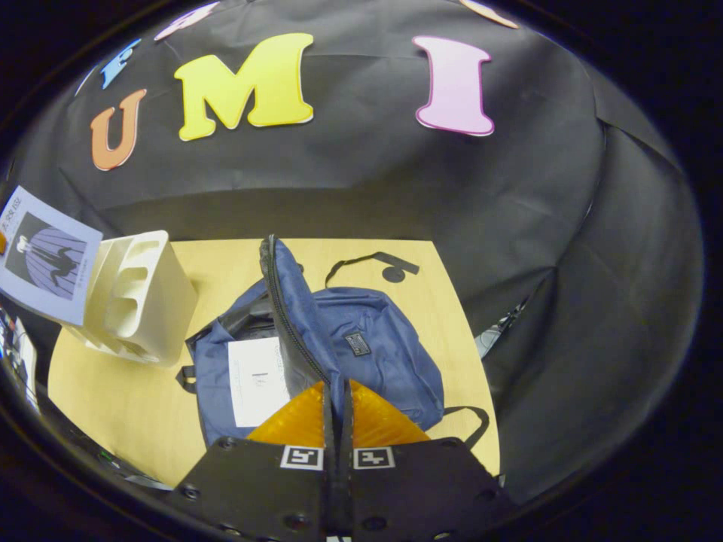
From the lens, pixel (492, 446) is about 27 centimeters away.
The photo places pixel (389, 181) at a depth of 52 centimeters.
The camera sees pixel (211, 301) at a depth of 48 centimeters.
